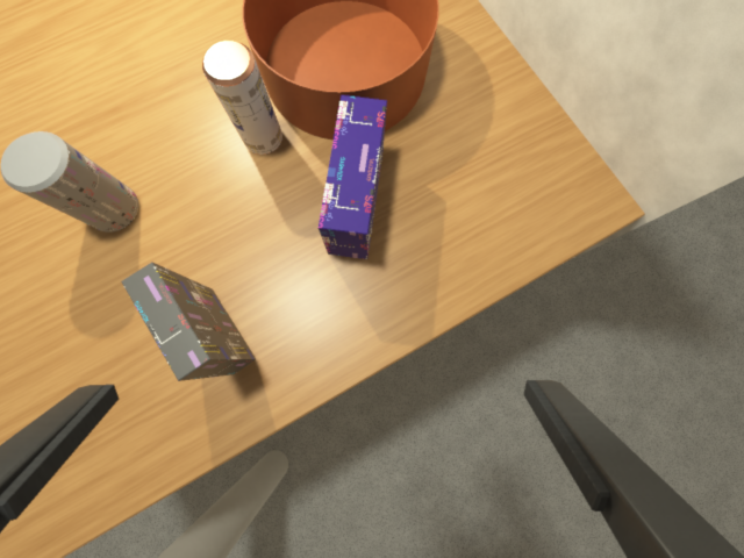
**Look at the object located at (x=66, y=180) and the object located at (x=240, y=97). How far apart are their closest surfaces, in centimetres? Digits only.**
15.4

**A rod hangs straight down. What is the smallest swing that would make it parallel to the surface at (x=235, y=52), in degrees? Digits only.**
90

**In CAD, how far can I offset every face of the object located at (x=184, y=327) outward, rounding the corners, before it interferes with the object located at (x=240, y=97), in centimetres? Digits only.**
18.7

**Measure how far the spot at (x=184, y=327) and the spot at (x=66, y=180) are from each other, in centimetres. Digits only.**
20.7

